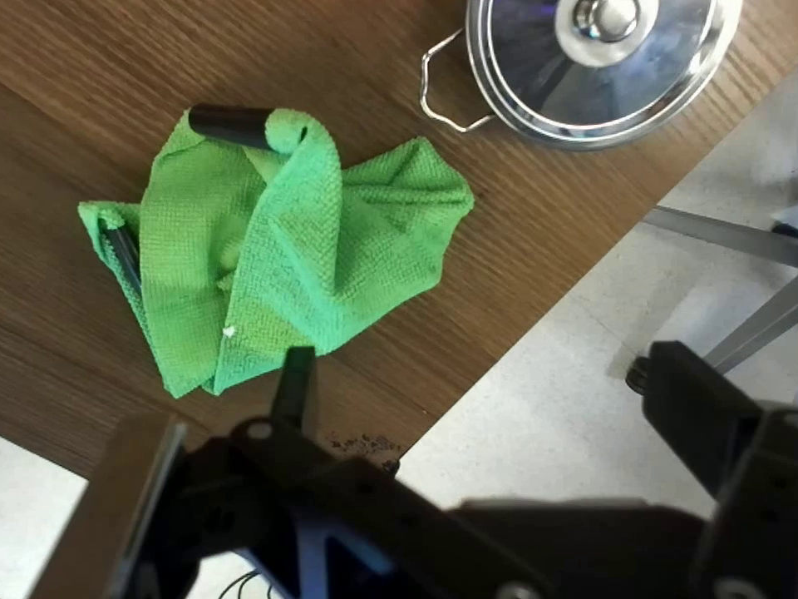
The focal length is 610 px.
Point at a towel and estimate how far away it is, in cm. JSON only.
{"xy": [291, 244], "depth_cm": 21.7}
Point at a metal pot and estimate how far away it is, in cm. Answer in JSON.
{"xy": [593, 67], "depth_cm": 22.1}
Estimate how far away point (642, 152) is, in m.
0.265
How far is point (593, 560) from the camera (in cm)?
8.5
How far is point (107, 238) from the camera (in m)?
0.244
